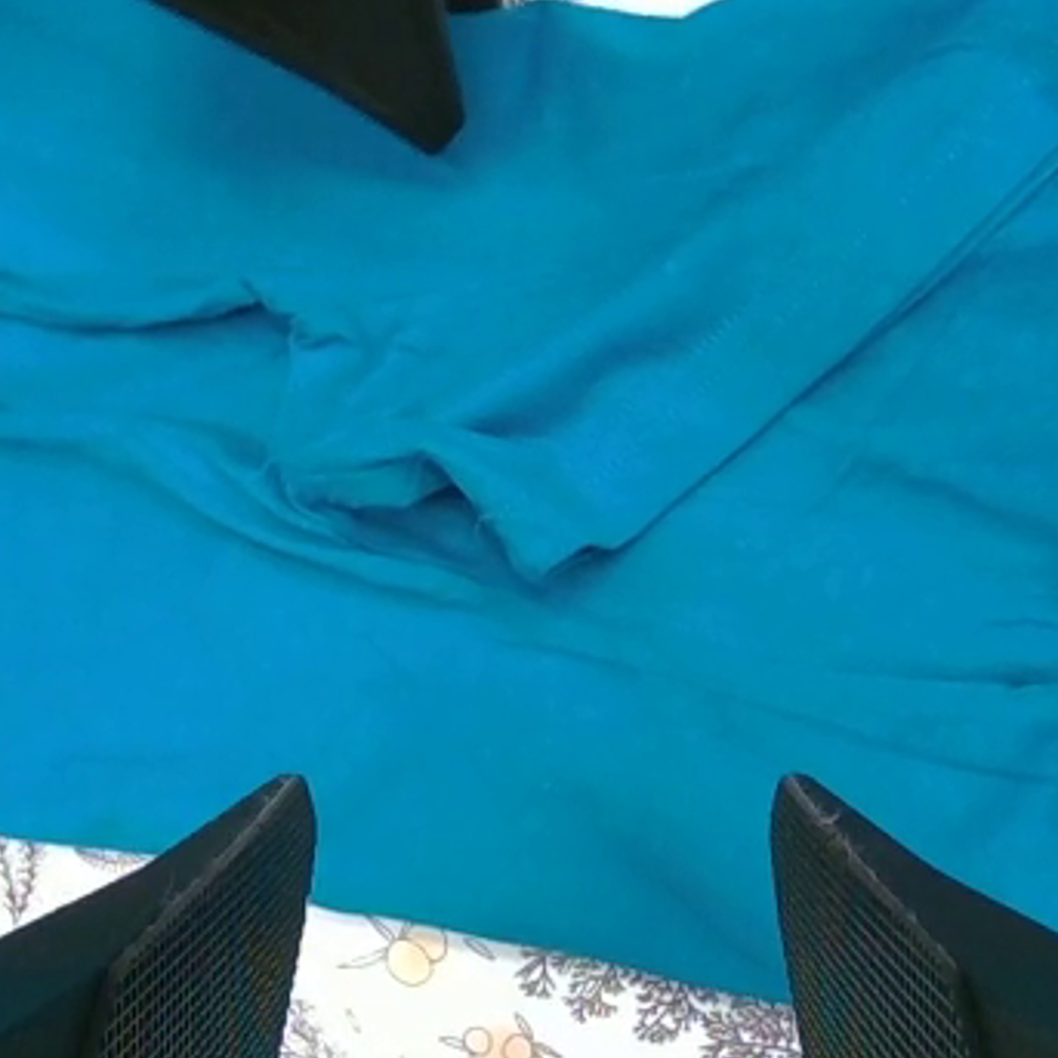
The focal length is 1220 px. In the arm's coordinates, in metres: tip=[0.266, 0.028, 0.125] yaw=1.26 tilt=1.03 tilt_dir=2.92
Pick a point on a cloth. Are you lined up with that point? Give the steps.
Cloth: at (751, 535)
Going straight down, the gripper lands at: (624, 818)
Offset right in the picture ~ 0.028 m
Offset up in the picture ~ 0.059 m
Picture right, in the arm's axes = (cos(yaw), sin(yaw)) = (cos(1.26), sin(1.26)) = (0.306, 0.952)
Picture up, in the arm's axes = (-sin(yaw), cos(yaw)) = (-0.952, 0.306)
Move = offset right * picture right + offset up * picture up = 0.028 * (0.306, 0.952) + 0.059 * (-0.952, 0.306) = (-0.048, 0.045) m
New position = tip + move = (0.266, 0.028) + (-0.048, 0.045) = (0.218, 0.073) m
Distance to move = sqrt((-0.048)**2 + 0.045**2) = 0.066 m
Lined up (within 0.02 m)? 0.066 >= 0.02, so no
